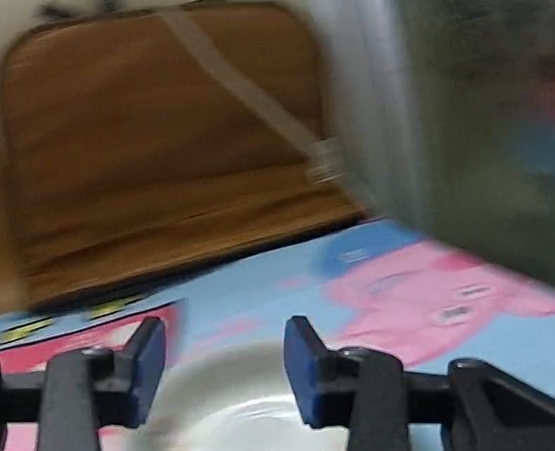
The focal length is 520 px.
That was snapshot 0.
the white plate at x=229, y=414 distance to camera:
0.217 metres.
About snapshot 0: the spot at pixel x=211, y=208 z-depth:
0.573 metres.
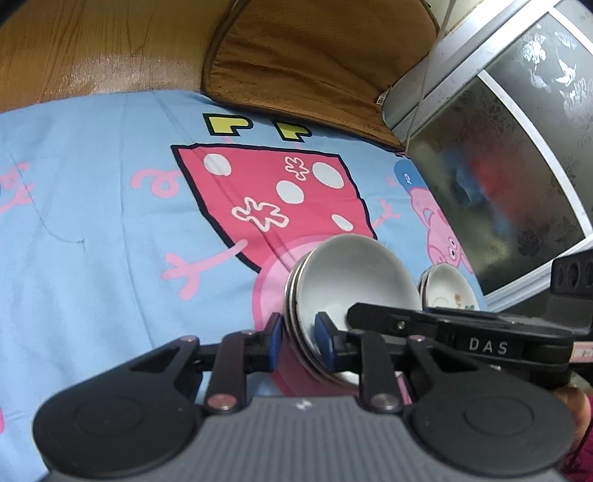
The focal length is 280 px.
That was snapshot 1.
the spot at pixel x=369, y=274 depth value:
0.188 metres.
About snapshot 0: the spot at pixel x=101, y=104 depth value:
0.516 metres.
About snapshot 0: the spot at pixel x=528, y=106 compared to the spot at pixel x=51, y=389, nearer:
The spot at pixel x=51, y=389.
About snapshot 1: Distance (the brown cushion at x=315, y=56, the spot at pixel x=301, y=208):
0.272 metres.
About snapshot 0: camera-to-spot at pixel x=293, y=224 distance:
0.494 metres.
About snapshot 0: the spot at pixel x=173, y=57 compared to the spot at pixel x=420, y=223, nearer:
The spot at pixel x=173, y=57.
